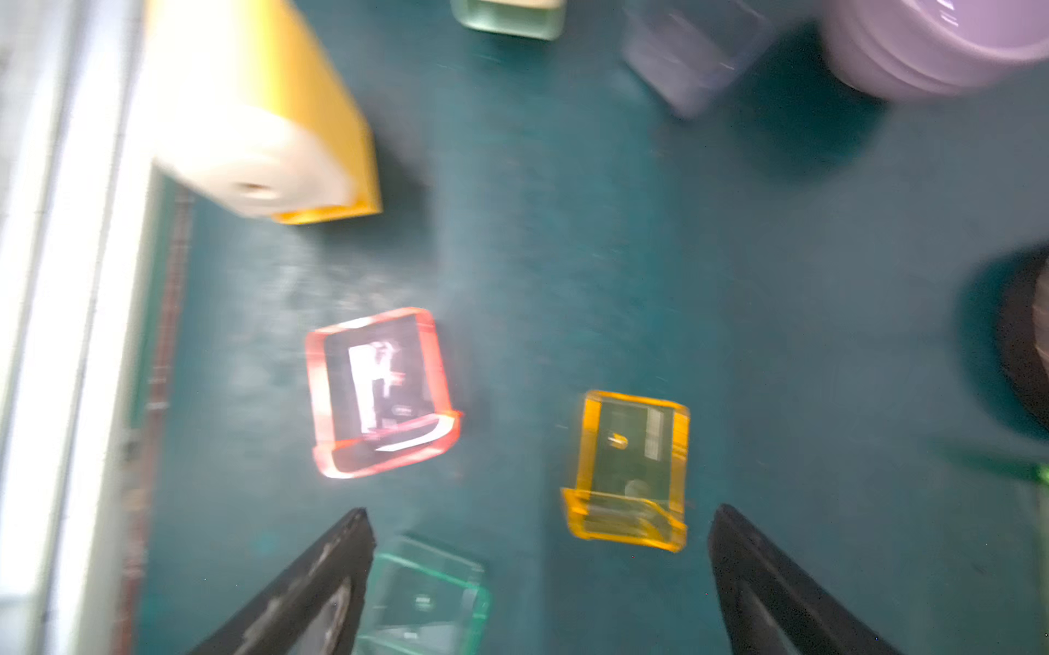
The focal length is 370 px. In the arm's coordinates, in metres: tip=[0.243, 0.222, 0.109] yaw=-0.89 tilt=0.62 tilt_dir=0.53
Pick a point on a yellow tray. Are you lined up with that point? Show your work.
Yellow tray: at (629, 470)
Where the gripper would land, going straight down: (515, 454)
Error right in the picture: about 0.061 m
Error up in the picture: about -0.007 m
Picture right, in the arm's axes = (cos(yaw), sin(yaw)) = (cos(-0.89), sin(-0.89)) = (0.629, -0.777)
Picture up, in the arm's axes = (-sin(yaw), cos(yaw)) = (0.777, 0.629)
Move = error right * picture right + error up * picture up = 0.061 * (0.629, -0.777) + (-0.007) * (0.777, 0.629) = (0.033, -0.052) m
Target = tip + move = (0.243, 0.222) + (0.033, -0.052) = (0.276, 0.170) m
Distance to move = sqrt(0.033^2 + (-0.052)^2) = 0.062 m
Lined up (within 0.02 m)? 0.062 >= 0.02, so no
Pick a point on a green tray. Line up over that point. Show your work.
Green tray: at (424, 595)
Where the gripper would land, going straight down: (515, 454)
Error right in the picture: about -0.043 m
Error up in the picture: about -0.061 m
Picture right, in the arm's axes = (cos(yaw), sin(yaw)) = (cos(-0.89), sin(-0.89)) = (0.629, -0.777)
Picture up, in the arm's axes = (-sin(yaw), cos(yaw)) = (0.777, 0.629)
Move = error right * picture right + error up * picture up = -0.043 * (0.629, -0.777) + (-0.061) * (0.777, 0.629) = (-0.074, -0.005) m
Target = tip + move = (0.243, 0.222) + (-0.074, -0.005) = (0.169, 0.217) m
Distance to move = sqrt((-0.074)^2 + (-0.005)^2) = 0.074 m
Lined up already (within 0.02 m)? 0.074 >= 0.02, so no
